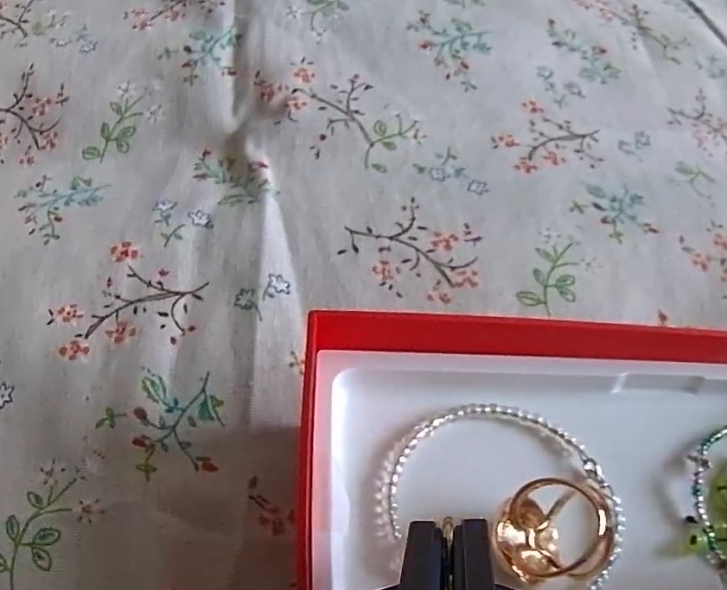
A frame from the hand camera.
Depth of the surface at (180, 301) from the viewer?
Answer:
226 mm
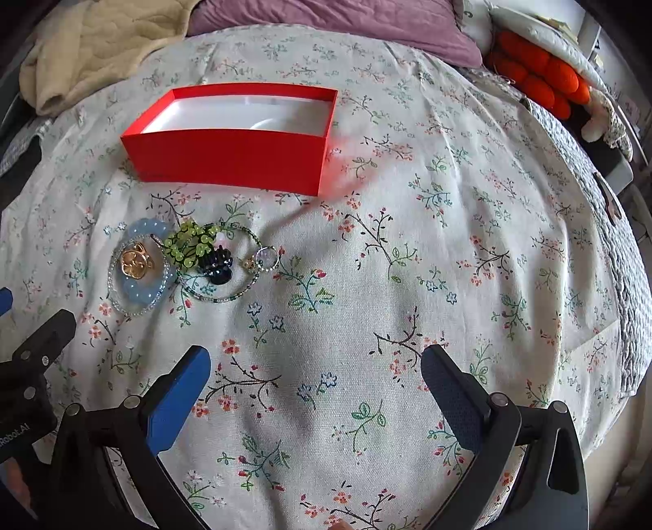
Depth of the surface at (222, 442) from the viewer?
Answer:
124 mm
